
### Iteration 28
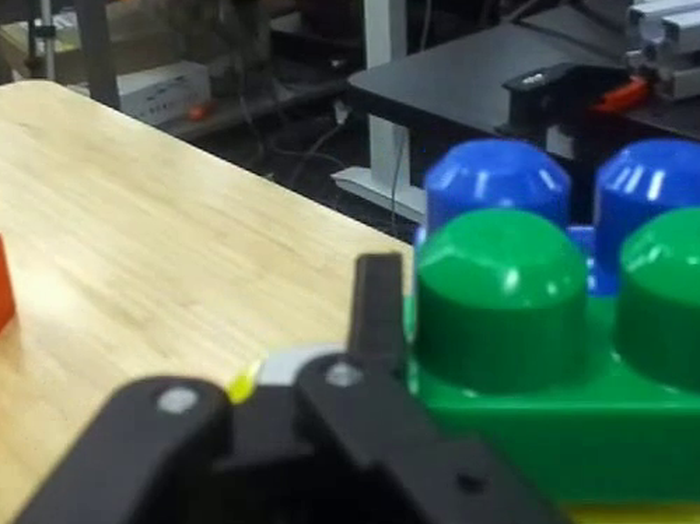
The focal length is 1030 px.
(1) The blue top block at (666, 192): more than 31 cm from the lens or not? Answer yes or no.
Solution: no
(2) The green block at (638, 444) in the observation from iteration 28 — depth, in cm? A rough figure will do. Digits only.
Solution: 15
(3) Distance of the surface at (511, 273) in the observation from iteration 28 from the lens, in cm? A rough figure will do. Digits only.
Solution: 15

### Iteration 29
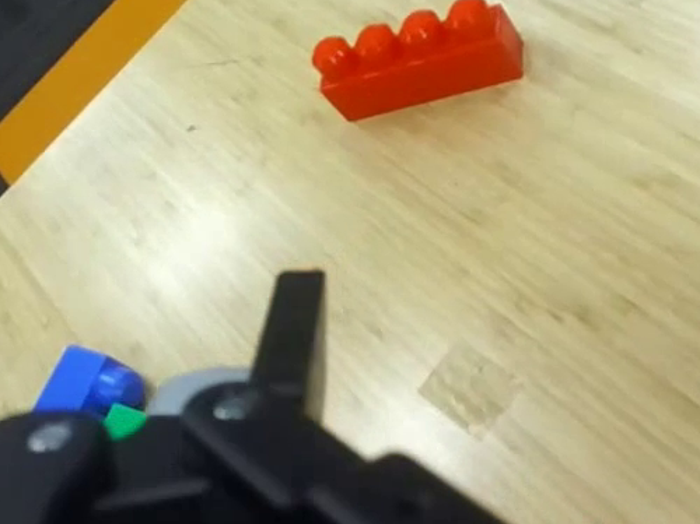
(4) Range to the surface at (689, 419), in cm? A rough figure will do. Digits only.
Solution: 49
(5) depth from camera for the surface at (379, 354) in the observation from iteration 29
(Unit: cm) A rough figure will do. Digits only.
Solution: 60
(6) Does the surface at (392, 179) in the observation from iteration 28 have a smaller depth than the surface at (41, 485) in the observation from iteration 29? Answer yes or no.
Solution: no
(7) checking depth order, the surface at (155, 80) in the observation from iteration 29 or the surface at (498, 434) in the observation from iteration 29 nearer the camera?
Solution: surface at (498, 434) in the observation from iteration 29
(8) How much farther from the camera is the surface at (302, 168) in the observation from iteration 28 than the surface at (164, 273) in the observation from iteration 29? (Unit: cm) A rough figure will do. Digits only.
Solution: 195
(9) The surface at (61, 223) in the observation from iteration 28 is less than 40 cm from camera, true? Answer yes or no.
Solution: no
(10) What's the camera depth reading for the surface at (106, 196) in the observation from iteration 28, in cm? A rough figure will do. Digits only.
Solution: 58
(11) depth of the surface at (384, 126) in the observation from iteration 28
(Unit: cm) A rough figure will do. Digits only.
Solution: 244
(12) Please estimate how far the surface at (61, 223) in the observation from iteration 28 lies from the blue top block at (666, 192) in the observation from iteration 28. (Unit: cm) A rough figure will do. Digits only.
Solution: 44
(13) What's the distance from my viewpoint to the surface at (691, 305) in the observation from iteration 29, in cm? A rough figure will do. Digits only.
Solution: 51
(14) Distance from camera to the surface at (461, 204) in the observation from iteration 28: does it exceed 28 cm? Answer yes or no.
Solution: no
